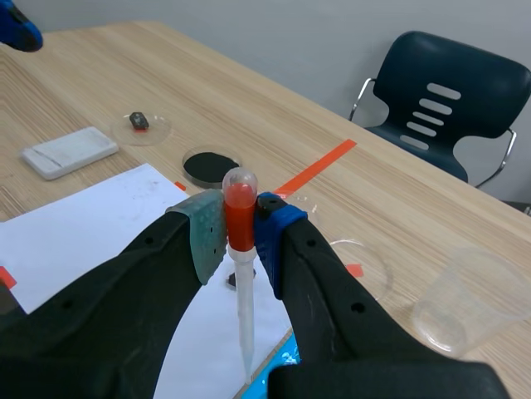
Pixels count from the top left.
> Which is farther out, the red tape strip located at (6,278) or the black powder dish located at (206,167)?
the black powder dish
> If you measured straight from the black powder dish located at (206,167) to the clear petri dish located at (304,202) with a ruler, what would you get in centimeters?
15.2cm
